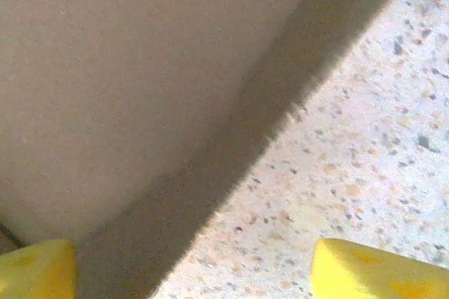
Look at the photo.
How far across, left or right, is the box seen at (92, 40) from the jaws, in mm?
left 36mm
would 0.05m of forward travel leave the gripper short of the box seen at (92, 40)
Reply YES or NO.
YES
